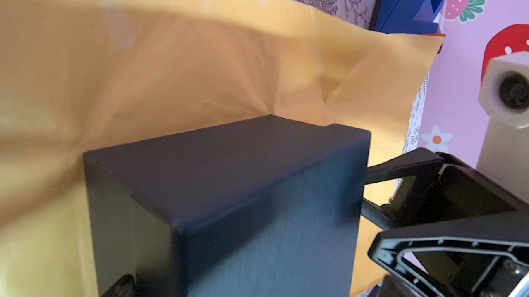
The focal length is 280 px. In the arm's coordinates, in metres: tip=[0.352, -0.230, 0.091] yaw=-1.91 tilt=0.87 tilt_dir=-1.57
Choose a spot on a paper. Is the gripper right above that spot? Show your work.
Paper: at (55, 47)
Going straight down, the gripper lands at: (252, 288)
Offset right in the image: about -0.030 m
Offset up in the image: about 0.076 m
Image right, in the arm's axes = (cos(yaw), sin(yaw)) = (cos(-1.91), sin(-1.91)) = (-0.333, -0.943)
Image up, in the arm's axes = (-sin(yaw), cos(yaw)) = (0.943, -0.333)
Move = offset right * image right + offset up * image up = -0.030 * (-0.333, -0.943) + 0.076 * (0.943, -0.333) = (0.082, 0.003) m
Target = tip + move = (0.352, -0.230) + (0.082, 0.003) = (0.434, -0.227) m
Distance to move = sqrt(0.082^2 + 0.003^2) = 0.082 m
Lined up (within 0.02 m)? 0.082 >= 0.02, so no
